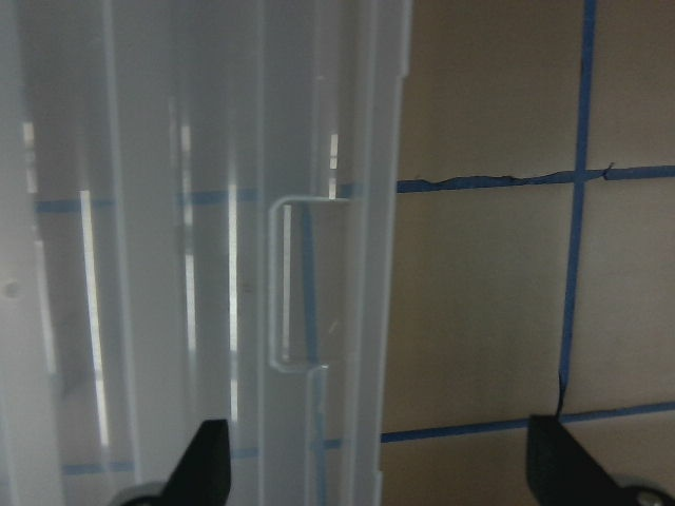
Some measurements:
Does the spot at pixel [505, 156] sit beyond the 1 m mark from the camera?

No.

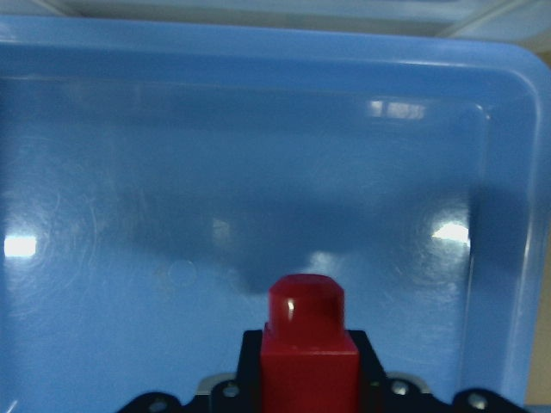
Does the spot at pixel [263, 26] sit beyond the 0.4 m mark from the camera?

No.

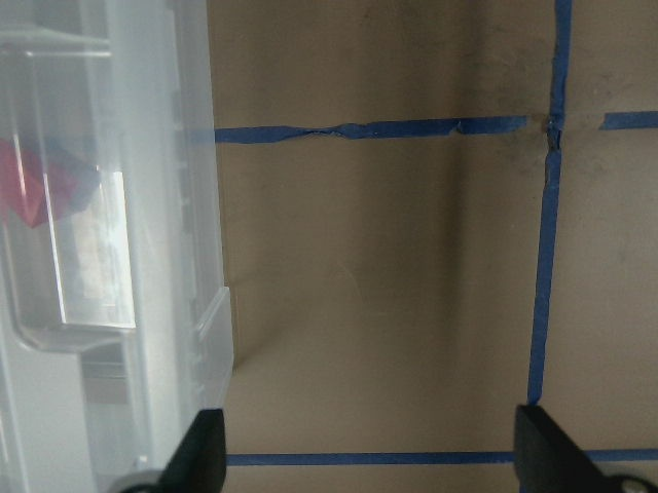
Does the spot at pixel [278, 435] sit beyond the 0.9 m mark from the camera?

No.

